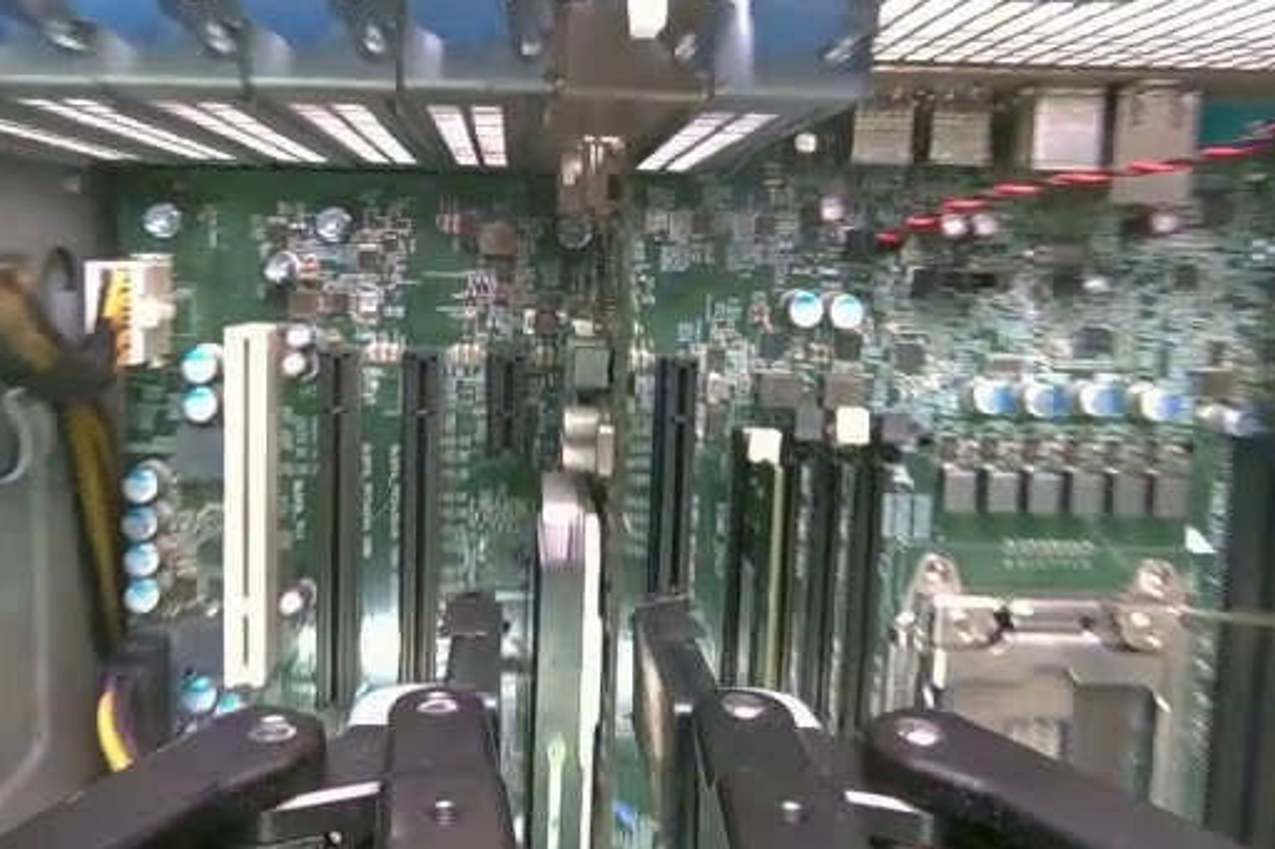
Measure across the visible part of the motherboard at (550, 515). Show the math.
Physical span ≈ 27.2 cm
Endpoints: (128, 550), (1230, 461)
Apparent span = √((1230 − 128)² + (550 − 461)²) = 1106 px
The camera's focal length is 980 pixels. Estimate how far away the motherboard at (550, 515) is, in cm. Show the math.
Depth = focal length × physical span ÷ apparent span = 980 × 27.2 ÷ 1106 = 24.1 cm
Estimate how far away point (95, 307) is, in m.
0.21
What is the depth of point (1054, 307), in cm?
23.8
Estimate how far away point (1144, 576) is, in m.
0.24
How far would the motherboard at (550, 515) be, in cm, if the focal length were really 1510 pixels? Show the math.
Depth = focal length × physical span ÷ apparent span = 1510 × 27.2 ÷ 1106 = 37.1 cm
